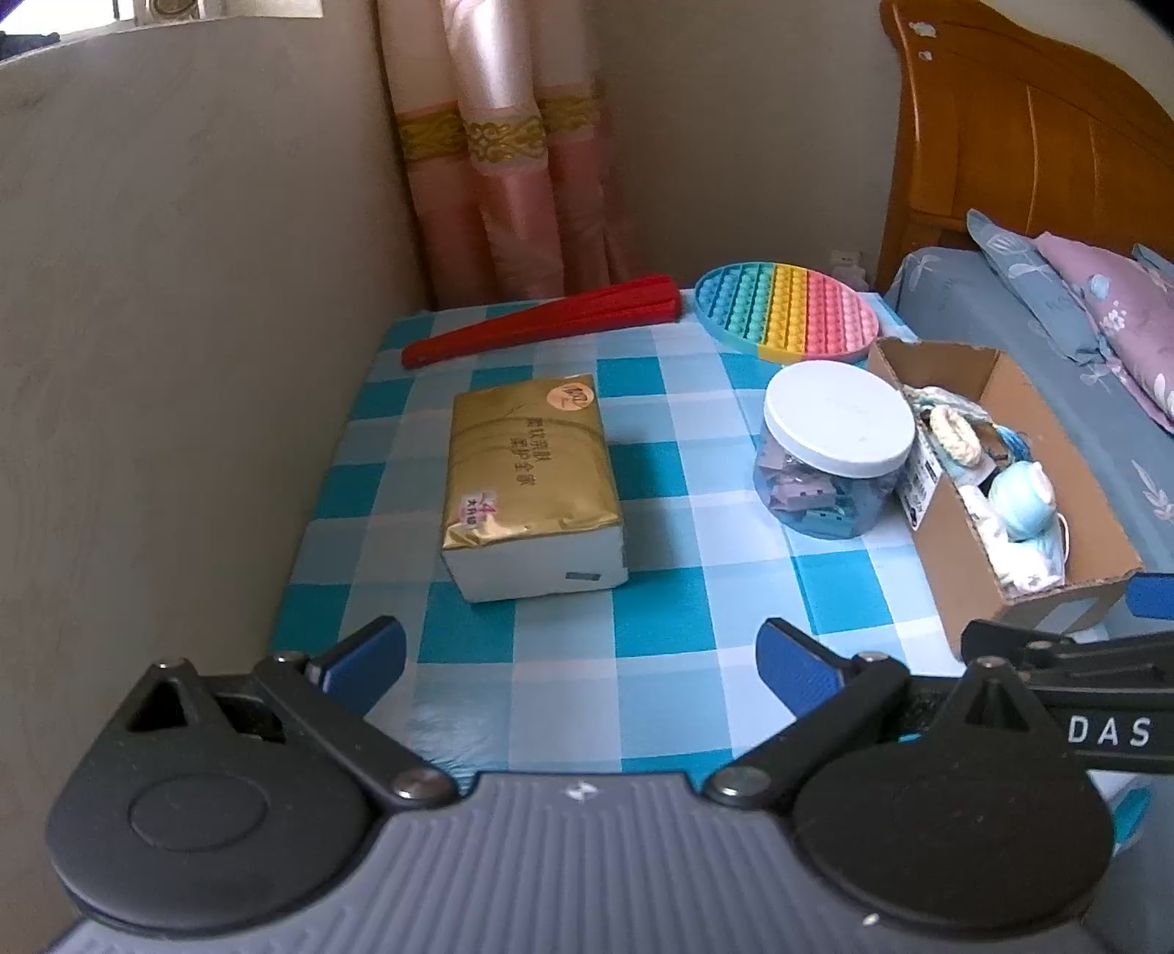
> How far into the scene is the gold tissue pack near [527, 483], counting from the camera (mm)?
about 288 mm
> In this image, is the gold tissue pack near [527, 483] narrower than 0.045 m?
no
